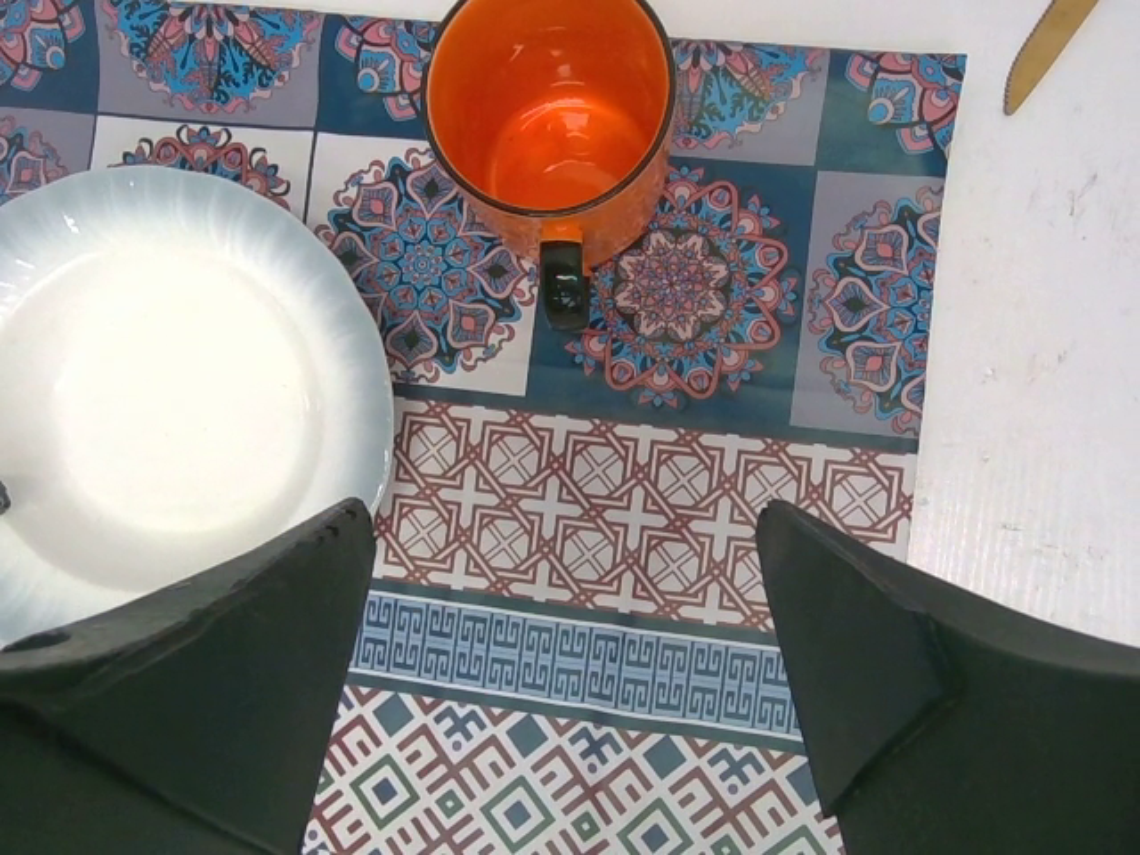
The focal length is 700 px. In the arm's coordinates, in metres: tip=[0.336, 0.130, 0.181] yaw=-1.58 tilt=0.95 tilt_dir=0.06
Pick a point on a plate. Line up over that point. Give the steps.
Plate: at (196, 387)
Going straight down, the gripper lands at: (604, 494)
Gap right in the picture ≈ -0.188 m
Gap up in the picture ≈ 0.049 m
Picture right, in the arm's axes = (cos(yaw), sin(yaw)) = (cos(-1.58), sin(-1.58)) = (-0.009, -1.000)
Picture up, in the arm's axes = (-sin(yaw), cos(yaw)) = (1.000, -0.009)
Move = gap right × picture right + gap up × picture up = -0.188 × (-0.009, -1.000) + 0.049 × (1.000, -0.009) = (0.051, 0.188) m
Target = tip + move = (0.336, 0.130) + (0.051, 0.188) = (0.387, 0.318) m
Distance to move = √(0.051² + 0.188²) = 0.195 m
Already lined up (within 0.02 m)? 0.195 ≥ 0.02, so no
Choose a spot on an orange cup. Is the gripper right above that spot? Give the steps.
Orange cup: at (547, 93)
Going straight down, the gripper lands at: (604, 494)
Gap right in the picture ≈ -0.024 m
Gap up in the picture ≈ 0.174 m
Picture right, in the arm's axes = (cos(yaw), sin(yaw)) = (cos(-1.58), sin(-1.58)) = (-0.009, -1.000)
Picture up, in the arm's axes = (-sin(yaw), cos(yaw)) = (1.000, -0.009)
Move = gap right × picture right + gap up × picture up = -0.024 × (-0.009, -1.000) + 0.174 × (1.000, -0.009) = (0.174, 0.022) m
Target = tip + move = (0.336, 0.130) + (0.174, 0.022) = (0.510, 0.152) m
Distance to move = √(0.174² + 0.022²) = 0.175 m
Lined up (within 0.02 m)? 0.175 ≥ 0.02, so no
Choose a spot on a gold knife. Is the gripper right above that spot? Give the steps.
Gold knife: at (1019, 84)
Going straight down, the gripper lands at: (604, 494)
Gap right in the picture ≈ 0.181 m
Gap up in the picture ≈ 0.179 m
Picture right, in the arm's axes = (cos(yaw), sin(yaw)) = (cos(-1.58), sin(-1.58)) = (-0.009, -1.000)
Picture up, in the arm's axes = (-sin(yaw), cos(yaw)) = (1.000, -0.009)
Move = gap right × picture right + gap up × picture up = 0.181 × (-0.009, -1.000) + 0.179 × (1.000, -0.009) = (0.177, -0.183) m
Target = tip + move = (0.336, 0.130) + (0.177, -0.183) = (0.513, -0.053) m
Distance to move = √(0.177² + (-0.183)²) = 0.255 m
Lined up (within 0.02 m)? 0.255 ≥ 0.02, so no
